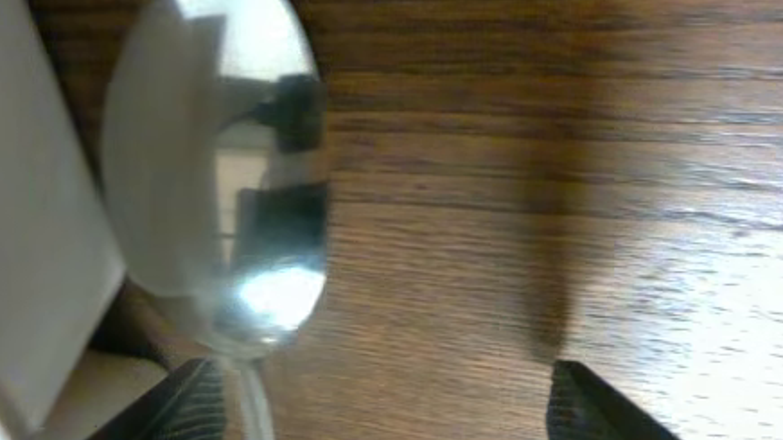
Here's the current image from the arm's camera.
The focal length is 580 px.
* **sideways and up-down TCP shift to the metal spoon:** 0.03 m left, then 0.04 m up
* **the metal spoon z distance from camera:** 0.09 m
